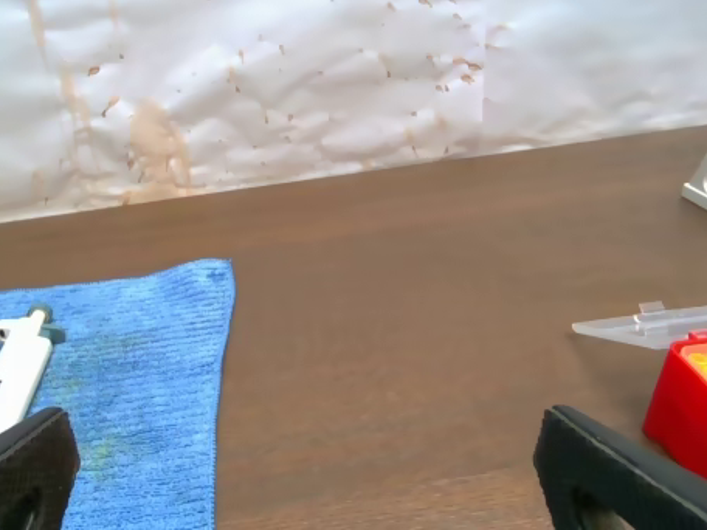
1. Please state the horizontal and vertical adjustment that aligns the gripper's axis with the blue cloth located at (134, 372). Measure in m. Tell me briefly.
Shift 0.128 m to the left and 0.161 m down.
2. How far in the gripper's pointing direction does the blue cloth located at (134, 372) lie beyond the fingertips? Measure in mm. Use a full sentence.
The approach-axis offset between the TCP and the blue cloth located at (134, 372) is 202 mm.
